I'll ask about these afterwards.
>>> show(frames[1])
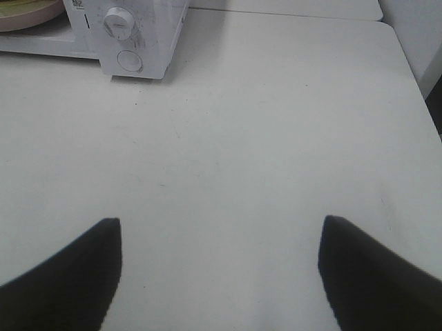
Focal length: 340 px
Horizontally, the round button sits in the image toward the left.
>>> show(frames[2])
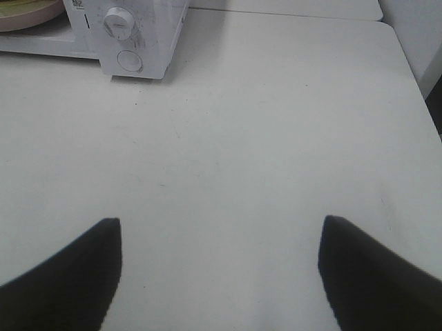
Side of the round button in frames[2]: left.
